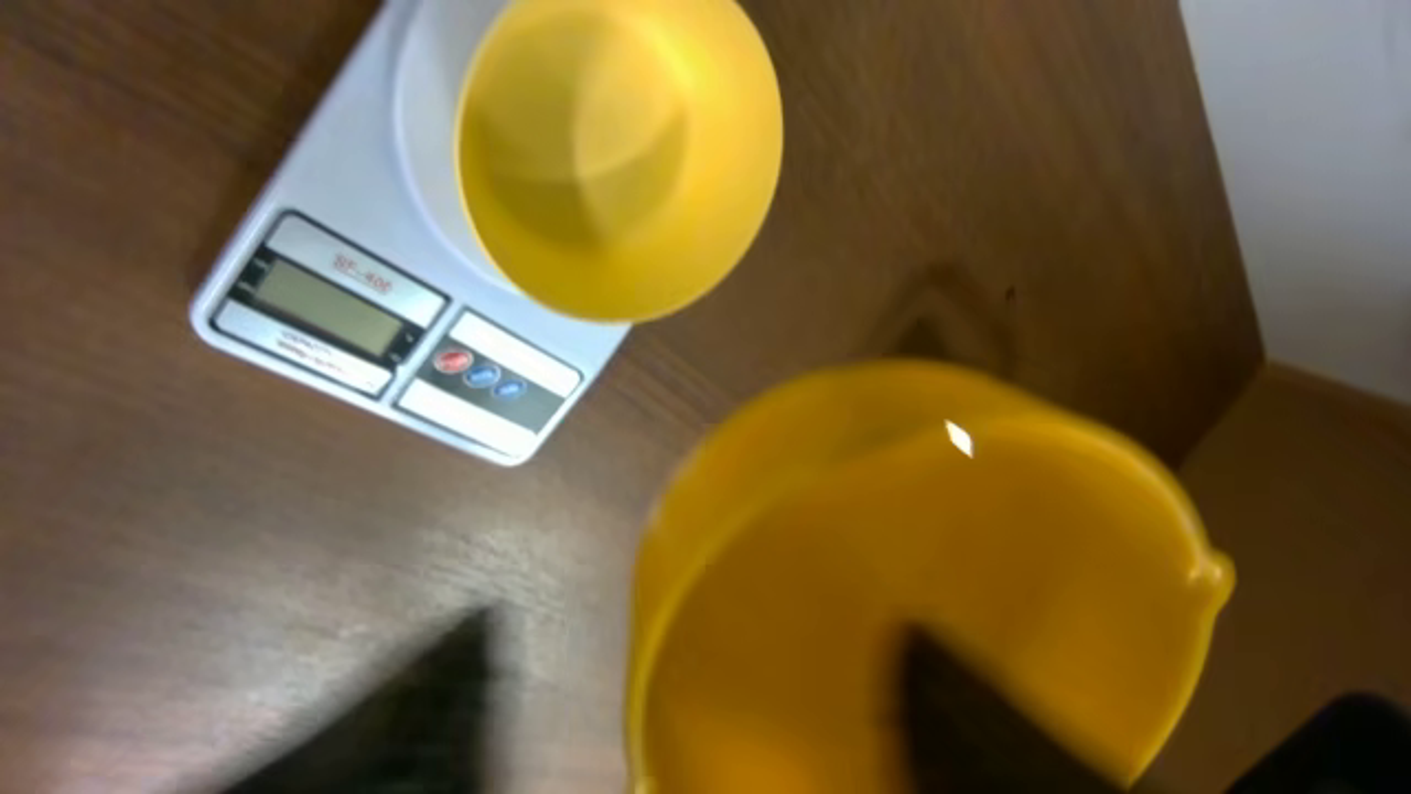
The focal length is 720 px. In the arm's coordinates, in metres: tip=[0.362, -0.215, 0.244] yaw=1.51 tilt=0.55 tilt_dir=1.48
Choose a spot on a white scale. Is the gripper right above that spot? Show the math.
White scale: pixel (356, 296)
Going straight down, the gripper lands at: (383, 246)
Gap right in the picture: about -0.013 m
Gap up in the picture: about -0.019 m
Picture right, in the arm's axes = (cos(yaw), sin(yaw)) = (cos(1.51), sin(1.51)) = (0.061, 0.998)
Picture up, in the arm's axes = (-sin(yaw), cos(yaw)) = (-0.998, 0.061)
Move = gap right * picture right + gap up * picture up = -0.013 * (0.061, 0.998) + (-0.019) * (-0.998, 0.061) = (0.018, -0.014) m
Target = tip + move = (0.362, -0.215) + (0.018, -0.014) = (0.380, -0.229) m
Length of the move = sqrt(0.018^2 + (-0.014)^2) = 0.023 m
Lined up (within 0.02 m)? 0.023 >= 0.02, so no
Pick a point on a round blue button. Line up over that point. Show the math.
Round blue button: pixel (481, 376)
Going straight down, the gripper lands at: (383, 246)
Gap right in the picture: about 0.030 m
Gap up in the picture: about -0.063 m
Picture right, in the arm's axes = (cos(yaw), sin(yaw)) = (cos(1.51), sin(1.51)) = (0.061, 0.998)
Picture up, in the arm's axes = (-sin(yaw), cos(yaw)) = (-0.998, 0.061)
Move = gap right * picture right + gap up * picture up = 0.030 * (0.061, 0.998) + (-0.063) * (-0.998, 0.061) = (0.065, 0.026) m
Target = tip + move = (0.362, -0.215) + (0.065, 0.026) = (0.427, -0.189) m
Length of the move = sqrt(0.065^2 + 0.026^2) = 0.070 m
Already lined up (within 0.02 m)? 0.070 >= 0.02, so no
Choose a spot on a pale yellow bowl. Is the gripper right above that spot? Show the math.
Pale yellow bowl: pixel (620, 122)
Going straight down, the gripper lands at: (383, 246)
Gap right in the picture: about 0.090 m
Gap up in the picture: about 0.043 m
Picture right, in the arm's axes = (cos(yaw), sin(yaw)) = (cos(1.51), sin(1.51)) = (0.061, 0.998)
Picture up, in the arm's axes = (-sin(yaw), cos(yaw)) = (-0.998, 0.061)
Move = gap right * picture right + gap up * picture up = 0.090 * (0.061, 0.998) + 0.043 * (-0.998, 0.061) = (-0.037, 0.092) m
Target = tip + move = (0.362, -0.215) + (-0.037, 0.092) = (0.325, -0.123) m
Length of the move = sqrt((-0.037)^2 + 0.092^2) = 0.099 m
Lined up (within 0.02 m)? 0.099 >= 0.02, so no
